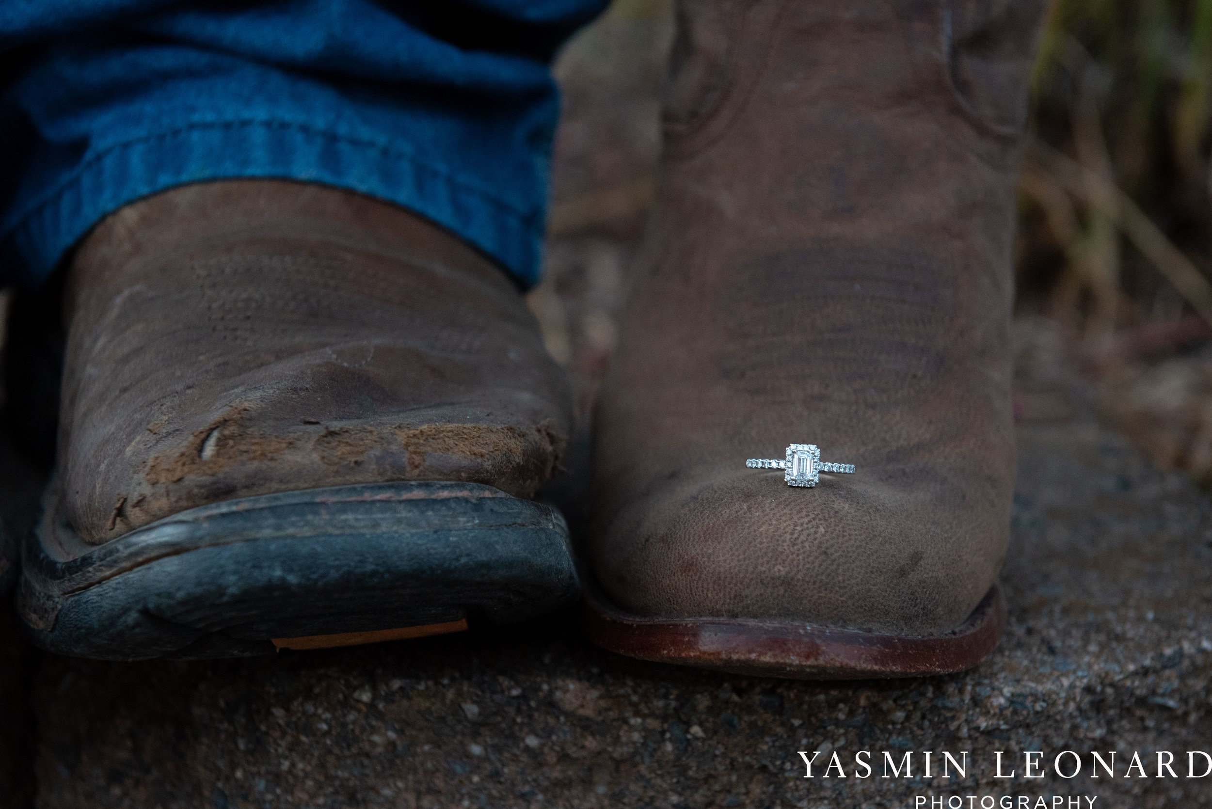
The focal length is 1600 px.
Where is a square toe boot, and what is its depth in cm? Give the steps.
Location: (295, 433)
Edges: (57, 457), (566, 408)
Apparent size = √((566 - 57)² + (457 - 408)²) = 511 px
Physical size ≈ 9.7 cm
Distance = focal length · physical size / apparent size = 1600 · 9.7 / 511 = 30.4 cm
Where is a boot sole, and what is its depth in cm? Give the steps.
Location: (298, 573)
Edges: (17, 597), (570, 549)
Apparent size = √((570 - 17)² + (597 - 549)²) = 555 px
Physical size ≈ 9.9 cm
Distance = focal length · physical size / apparent size = 1600 · 9.9 / 555 = 28.5 cm
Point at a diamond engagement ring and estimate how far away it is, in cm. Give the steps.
Location: (801, 465)
Edges: (745, 462), (853, 467)
Apparent size = √((853 - 745)² + (467 - 462)²) = 108 px
Physical size ≈ 2.2 cm
Distance = focal length · physical size / apparent size = 1600 · 2.2 / 108 = 32.6 cm
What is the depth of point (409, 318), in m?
0.342
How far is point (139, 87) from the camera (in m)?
0.355
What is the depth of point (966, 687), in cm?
33.5
